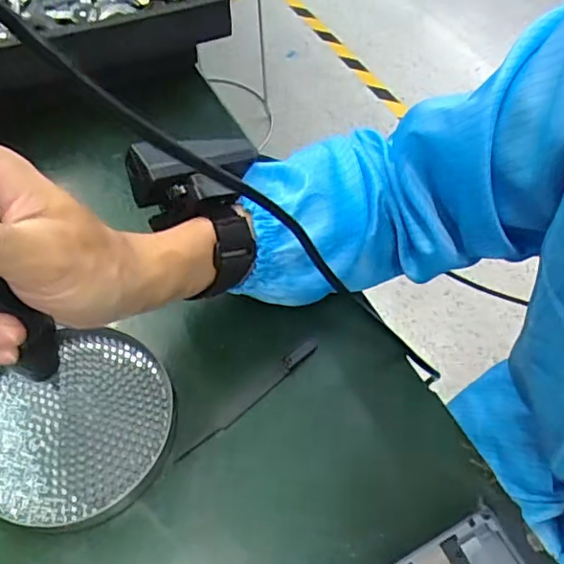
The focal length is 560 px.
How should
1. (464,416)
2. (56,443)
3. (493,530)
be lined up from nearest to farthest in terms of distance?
(493,530), (56,443), (464,416)

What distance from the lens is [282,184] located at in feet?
1.108

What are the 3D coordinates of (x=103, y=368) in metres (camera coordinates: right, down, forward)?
(-0.111, 0.053, 0.352)

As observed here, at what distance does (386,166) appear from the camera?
370 mm

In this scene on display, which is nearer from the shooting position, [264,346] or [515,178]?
[515,178]

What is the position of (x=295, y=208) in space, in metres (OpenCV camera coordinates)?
(0.008, -0.044, 0.325)

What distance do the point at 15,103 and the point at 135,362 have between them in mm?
244

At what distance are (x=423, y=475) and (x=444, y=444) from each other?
0.94 inches

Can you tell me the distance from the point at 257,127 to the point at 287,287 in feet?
4.545

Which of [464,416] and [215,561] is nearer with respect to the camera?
[215,561]

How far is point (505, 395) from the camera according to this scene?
20.16 inches

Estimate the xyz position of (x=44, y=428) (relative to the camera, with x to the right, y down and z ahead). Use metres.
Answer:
(-0.137, 0.084, 0.329)

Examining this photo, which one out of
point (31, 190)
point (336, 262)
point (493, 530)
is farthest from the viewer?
point (336, 262)

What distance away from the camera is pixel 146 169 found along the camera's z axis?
300mm

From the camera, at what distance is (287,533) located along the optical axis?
31.4cm

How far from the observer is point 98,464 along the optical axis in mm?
320

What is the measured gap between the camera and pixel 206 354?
37.3 cm

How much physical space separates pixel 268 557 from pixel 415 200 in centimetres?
22.3

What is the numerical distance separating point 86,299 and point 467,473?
23.7cm

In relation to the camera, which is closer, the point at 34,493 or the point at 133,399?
the point at 34,493

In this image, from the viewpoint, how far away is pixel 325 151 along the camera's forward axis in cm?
35.7

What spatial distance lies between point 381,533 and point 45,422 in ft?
0.657

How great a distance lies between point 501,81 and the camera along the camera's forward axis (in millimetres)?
289
